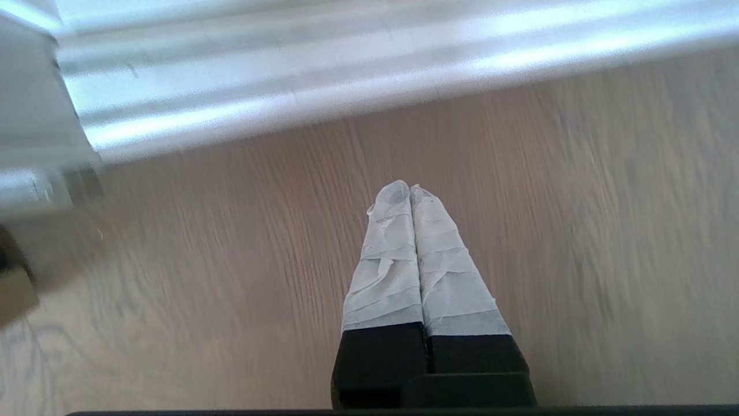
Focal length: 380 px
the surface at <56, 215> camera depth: 40.3 centimeters
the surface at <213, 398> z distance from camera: 48.2 centimeters
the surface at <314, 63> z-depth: 37.0 centimeters
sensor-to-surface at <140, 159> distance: 41.2 centimeters
